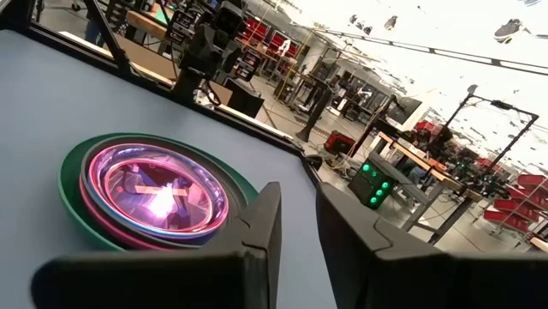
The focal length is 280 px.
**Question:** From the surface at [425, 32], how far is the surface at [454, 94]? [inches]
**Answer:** Around 42.8 in, point to point.

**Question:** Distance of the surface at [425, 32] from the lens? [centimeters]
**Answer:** Roughly 422.7 cm.

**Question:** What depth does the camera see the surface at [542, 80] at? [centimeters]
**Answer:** The depth is 323.5 cm.

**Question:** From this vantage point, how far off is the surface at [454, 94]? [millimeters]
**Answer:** Depth: 3953 mm.

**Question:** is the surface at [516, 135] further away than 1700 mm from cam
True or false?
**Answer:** true

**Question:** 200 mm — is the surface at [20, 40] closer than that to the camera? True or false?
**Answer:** false

